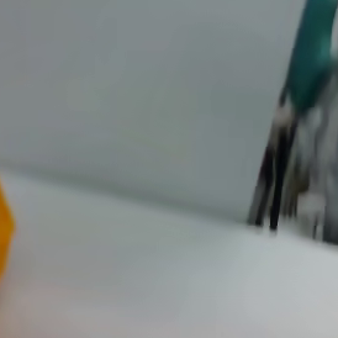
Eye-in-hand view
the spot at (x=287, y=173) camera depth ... 237 centimeters
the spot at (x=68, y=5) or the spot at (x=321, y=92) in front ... the spot at (x=68, y=5)
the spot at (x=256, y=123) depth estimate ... 82 centimeters
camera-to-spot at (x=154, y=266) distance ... 68 centimeters
